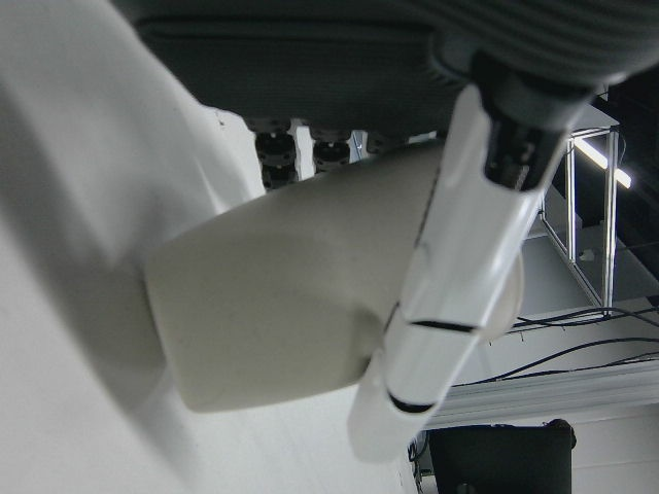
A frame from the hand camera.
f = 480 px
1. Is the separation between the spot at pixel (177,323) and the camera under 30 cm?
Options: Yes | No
Yes
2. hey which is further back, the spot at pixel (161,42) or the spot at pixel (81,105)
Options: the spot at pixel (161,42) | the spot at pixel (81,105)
the spot at pixel (81,105)
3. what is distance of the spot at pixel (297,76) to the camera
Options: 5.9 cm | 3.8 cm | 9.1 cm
9.1 cm
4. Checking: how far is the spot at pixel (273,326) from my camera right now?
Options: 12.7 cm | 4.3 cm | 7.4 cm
12.7 cm
